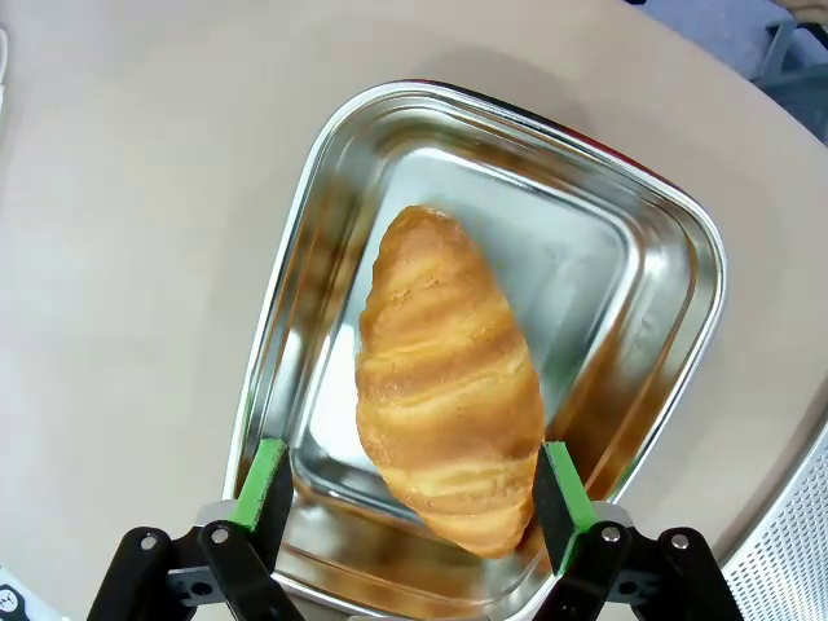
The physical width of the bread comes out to 6.2 cm.
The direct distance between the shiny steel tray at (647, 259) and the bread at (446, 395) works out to 9.2 cm.
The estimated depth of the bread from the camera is 14.7 cm.
